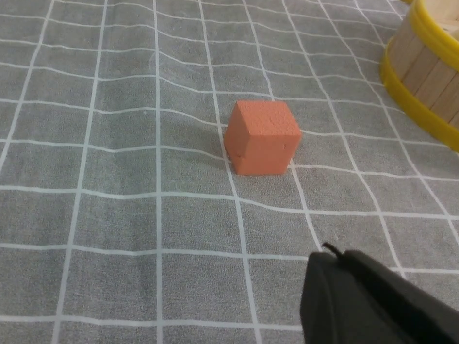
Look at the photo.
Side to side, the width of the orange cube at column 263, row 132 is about 5.1 cm.
